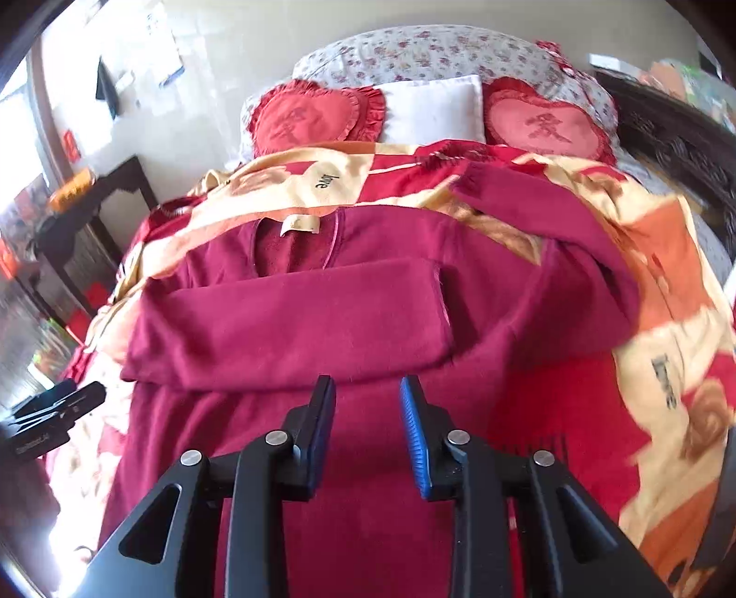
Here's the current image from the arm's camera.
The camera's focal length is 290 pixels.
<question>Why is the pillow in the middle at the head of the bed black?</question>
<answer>It isn't black; the pillow in the middle is white.</answer>
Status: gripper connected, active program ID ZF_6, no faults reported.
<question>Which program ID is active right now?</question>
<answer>The active program ID is ZF_6.</answer>
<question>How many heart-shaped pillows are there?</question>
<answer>Two heart-shaped pillows.</answer>
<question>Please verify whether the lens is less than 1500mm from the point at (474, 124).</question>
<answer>Yes</answer>
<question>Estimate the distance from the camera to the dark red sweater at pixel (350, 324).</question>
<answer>Approximately 218mm.</answer>
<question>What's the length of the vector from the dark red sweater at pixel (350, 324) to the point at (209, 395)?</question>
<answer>It comes to 143mm.</answer>
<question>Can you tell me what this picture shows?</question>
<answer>A dark red long-sleeved garment lies partly folded on a bed with a colourful blanket and pillows, with black gripper jaws in front of it.</answer>
